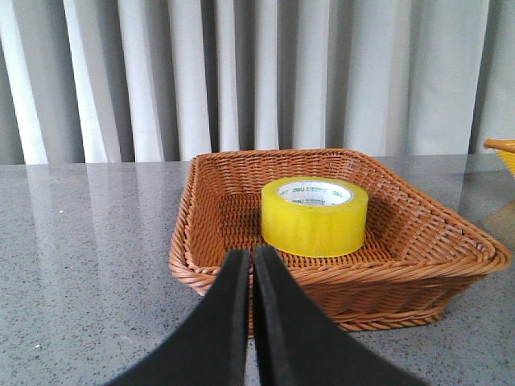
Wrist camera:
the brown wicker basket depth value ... 14.0 in
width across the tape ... 4.1 in
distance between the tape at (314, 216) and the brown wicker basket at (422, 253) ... 4.0 in
